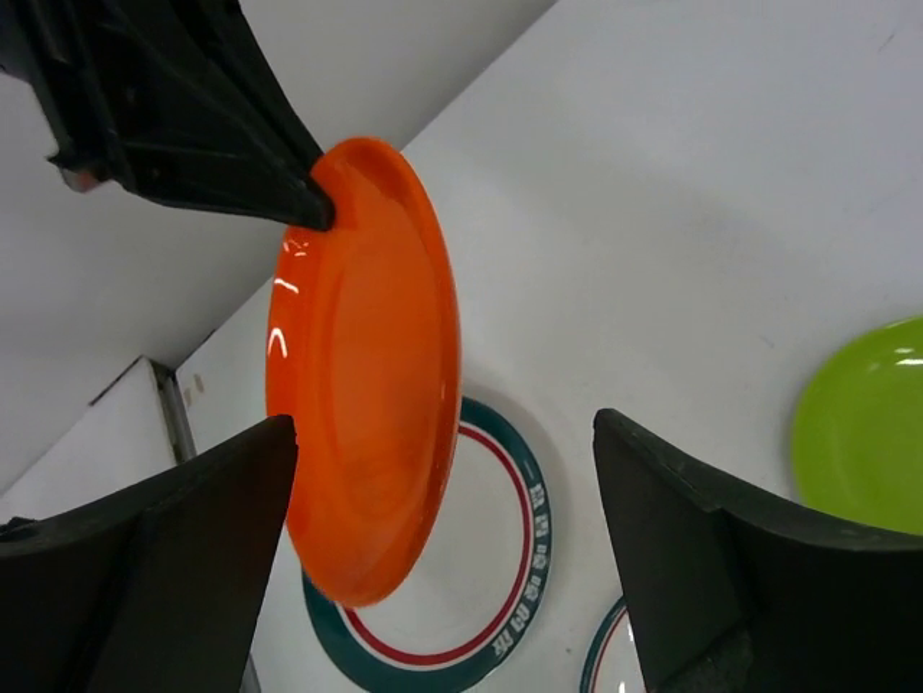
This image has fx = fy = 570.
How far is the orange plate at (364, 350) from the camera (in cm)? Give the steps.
True span ≈ 14.6 cm
Opposite edges: (363, 139), (363, 605)
Span in the image = 605 - 139 = 466 px
Depth = focal length · true span / span in the image = 570 · 14.6 / 466 = 17.9 cm
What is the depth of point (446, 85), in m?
0.617
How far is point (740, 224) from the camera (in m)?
0.375
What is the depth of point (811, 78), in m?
0.394
